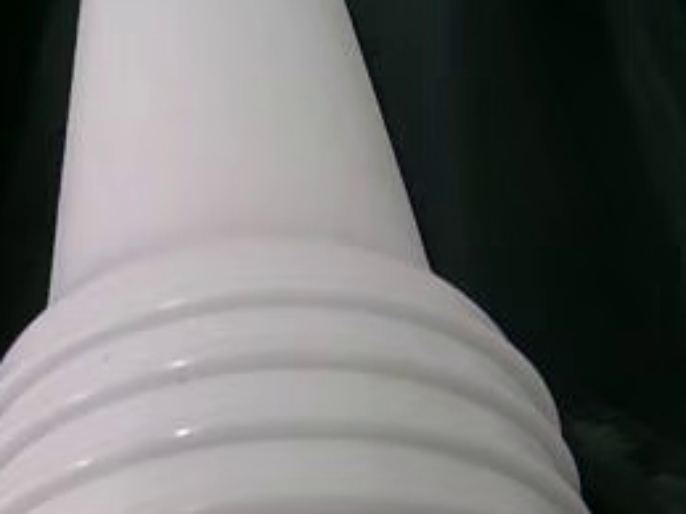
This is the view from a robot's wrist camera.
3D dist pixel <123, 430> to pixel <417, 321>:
2.0 cm.
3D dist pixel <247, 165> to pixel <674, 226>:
8.1 cm.
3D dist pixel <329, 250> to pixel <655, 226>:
9.1 cm.
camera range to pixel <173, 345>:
6.3 cm.
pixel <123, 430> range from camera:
5.9 cm.
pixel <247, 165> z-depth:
9.0 cm.
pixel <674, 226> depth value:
15.2 cm.
